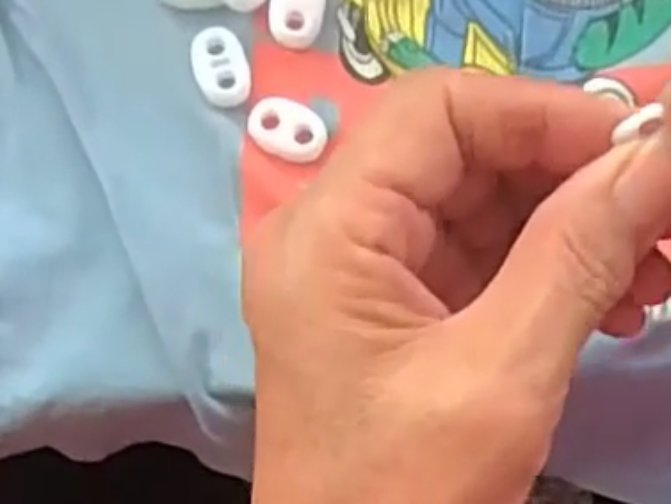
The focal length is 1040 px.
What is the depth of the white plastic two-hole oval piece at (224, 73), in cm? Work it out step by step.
Edges: (220, 26), (220, 109)
True size ≈ 2.3 cm
Size in pixels = 109 - 26 = 83 px
Depth = focal length * true size / size in pixels = 1040 * 2.3 / 83 = 28.8 cm
